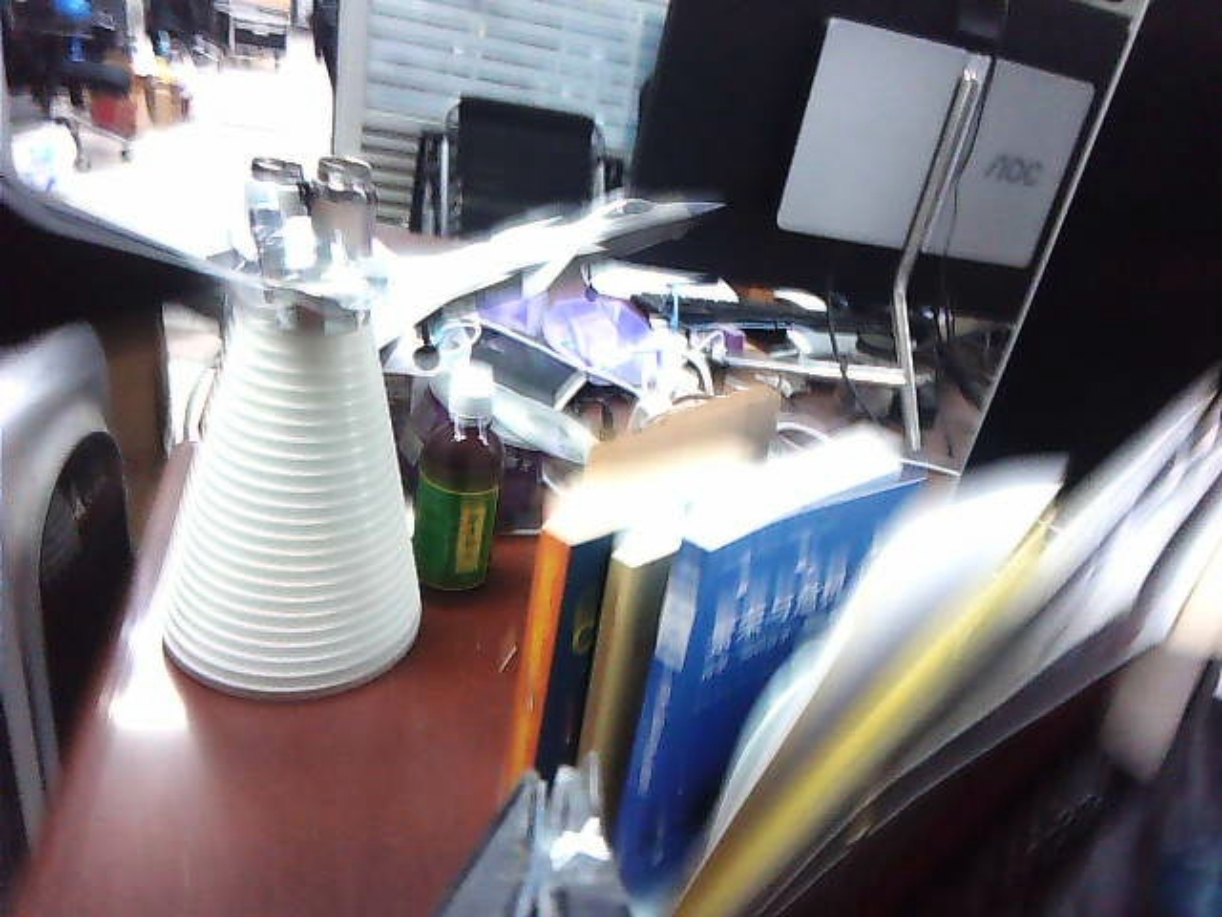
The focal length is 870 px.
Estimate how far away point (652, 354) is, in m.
0.994
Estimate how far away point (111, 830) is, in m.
0.459
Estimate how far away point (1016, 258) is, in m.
1.120
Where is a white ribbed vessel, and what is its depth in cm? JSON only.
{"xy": [294, 593], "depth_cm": 53.5}
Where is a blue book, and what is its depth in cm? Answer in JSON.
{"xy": [760, 572], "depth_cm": 38.8}
